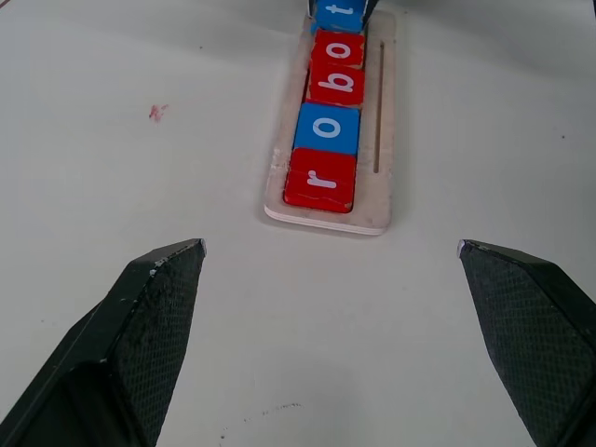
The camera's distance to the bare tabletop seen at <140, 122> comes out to 193 millimetres.
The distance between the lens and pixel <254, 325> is 148 millimetres.
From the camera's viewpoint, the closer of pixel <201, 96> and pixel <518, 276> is pixel <518, 276>.
